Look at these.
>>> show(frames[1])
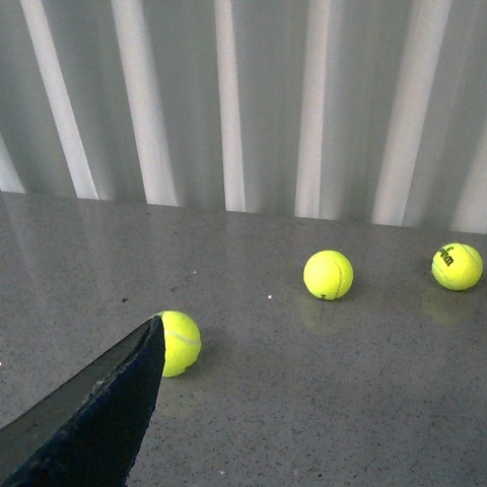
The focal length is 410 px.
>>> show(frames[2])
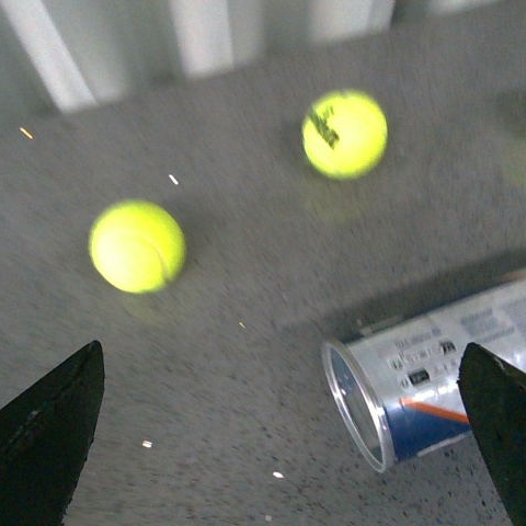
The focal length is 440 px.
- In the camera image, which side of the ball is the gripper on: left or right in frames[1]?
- Left
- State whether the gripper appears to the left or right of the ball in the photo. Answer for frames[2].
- Right
